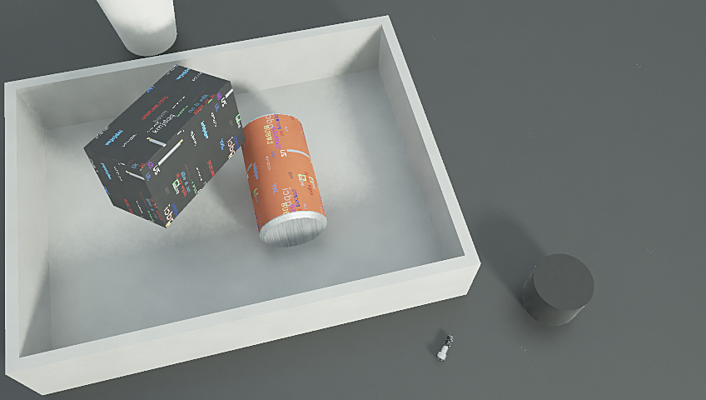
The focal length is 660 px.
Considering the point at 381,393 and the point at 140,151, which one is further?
the point at 381,393

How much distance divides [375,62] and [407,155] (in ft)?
0.409

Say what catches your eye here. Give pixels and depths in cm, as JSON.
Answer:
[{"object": "cylinder", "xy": [557, 289], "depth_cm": 60.1}, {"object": "bolt", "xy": [444, 349], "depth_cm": 61.0}, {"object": "can", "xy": [282, 181], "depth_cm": 62.2}, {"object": "box", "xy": [167, 144], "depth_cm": 55.5}]

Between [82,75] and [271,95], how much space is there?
200 mm

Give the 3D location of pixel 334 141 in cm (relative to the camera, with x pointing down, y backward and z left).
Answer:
(-6.4, -72.4, 2.0)

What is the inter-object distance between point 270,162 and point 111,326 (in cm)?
21.4

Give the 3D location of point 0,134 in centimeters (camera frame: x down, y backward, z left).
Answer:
(-7.1, -72.4, 38.5)

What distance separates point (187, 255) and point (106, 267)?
79 millimetres

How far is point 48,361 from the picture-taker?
531 mm

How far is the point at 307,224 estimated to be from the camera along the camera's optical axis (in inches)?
24.61

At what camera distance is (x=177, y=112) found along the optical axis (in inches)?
22.83

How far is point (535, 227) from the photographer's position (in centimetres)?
68.1

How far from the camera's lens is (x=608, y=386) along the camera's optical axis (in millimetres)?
604

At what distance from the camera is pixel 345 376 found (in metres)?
0.604

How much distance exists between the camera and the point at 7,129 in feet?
2.091

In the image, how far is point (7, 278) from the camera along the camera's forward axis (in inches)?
22.22

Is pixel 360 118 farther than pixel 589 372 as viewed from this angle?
Yes

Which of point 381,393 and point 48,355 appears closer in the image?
point 48,355
